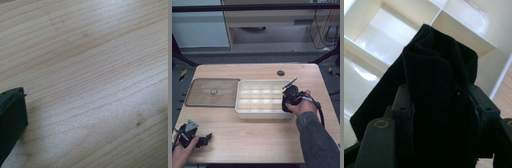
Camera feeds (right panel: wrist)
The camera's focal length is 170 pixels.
the spot at pixel (487, 111) range from camera (centimetres)	7
the spot at pixel (482, 143) camera distance (centimetres)	7
distance from camera to the spot at pixel (349, 75) (centimetres)	17
the divided box at (508, 45) compared to the spot at pixel (422, 100), nearer	spot at pixel (422, 100)
nearer to lens (the spot at pixel (369, 88) / the spot at pixel (505, 126))	spot at pixel (505, 126)
depth to the spot at pixel (385, 51) (centimetres)	18
